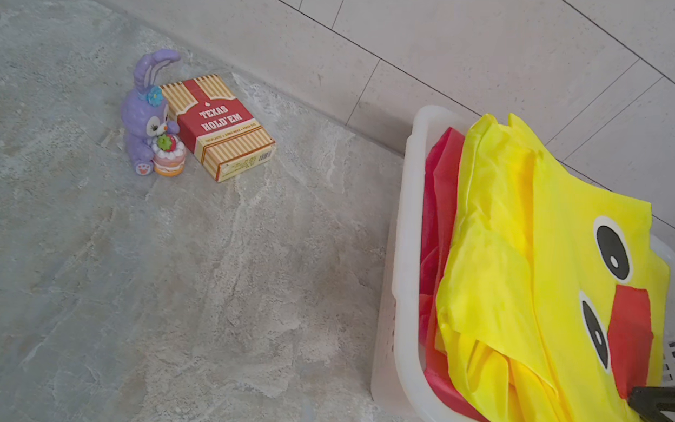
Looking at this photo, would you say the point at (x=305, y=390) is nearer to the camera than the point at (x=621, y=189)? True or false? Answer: True.
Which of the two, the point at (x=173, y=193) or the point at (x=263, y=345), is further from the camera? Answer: The point at (x=173, y=193).
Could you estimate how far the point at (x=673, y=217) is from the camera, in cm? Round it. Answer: 52 centimeters.
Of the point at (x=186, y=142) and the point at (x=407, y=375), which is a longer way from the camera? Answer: The point at (x=186, y=142).
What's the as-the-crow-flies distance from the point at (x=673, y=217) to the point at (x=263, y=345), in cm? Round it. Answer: 60 centimeters.
